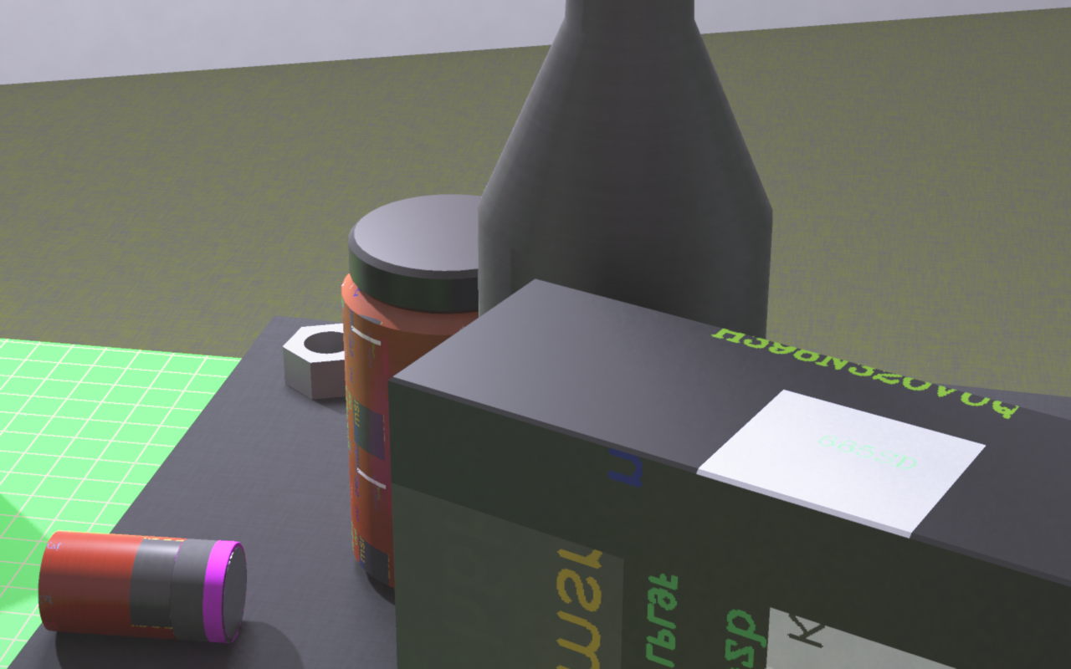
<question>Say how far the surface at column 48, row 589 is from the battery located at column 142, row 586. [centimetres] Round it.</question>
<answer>The distance is about 3 centimeters.</answer>
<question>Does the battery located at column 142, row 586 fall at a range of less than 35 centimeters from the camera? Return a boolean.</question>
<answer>False</answer>
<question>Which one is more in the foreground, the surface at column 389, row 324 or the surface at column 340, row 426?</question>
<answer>Should be the surface at column 389, row 324.</answer>
